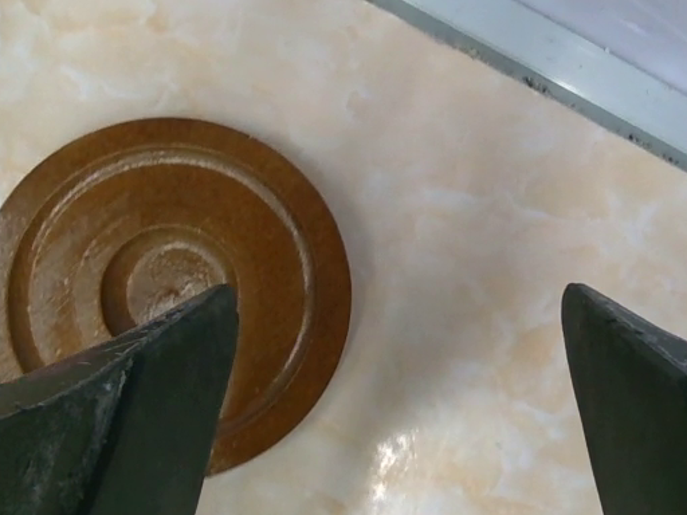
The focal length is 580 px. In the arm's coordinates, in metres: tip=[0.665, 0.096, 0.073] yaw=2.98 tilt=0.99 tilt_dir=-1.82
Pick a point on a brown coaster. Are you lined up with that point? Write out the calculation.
Brown coaster: at (164, 211)
Where the gripper would land if lowered vertically: (384, 293)
Error right in the picture ≈ -0.069 m
Error up in the picture ≈ 0.025 m
Picture right, in the arm's axes = (cos(yaw), sin(yaw)) = (cos(2.98), sin(2.98)) = (-0.987, 0.161)
Picture up, in the arm's axes = (-sin(yaw), cos(yaw)) = (-0.161, -0.987)
Move = error right × picture right + error up × picture up = -0.069 × (-0.987, 0.161) + 0.025 × (-0.161, -0.987) = (0.064, -0.036) m
Goal = tip + move = (0.665, 0.096) + (0.064, -0.036) = (0.729, 0.060) m
Length of the move = √(0.064² + (-0.036)²) = 0.073 m
Lined up (within 0.02 m)? 0.073 ≥ 0.02, so no
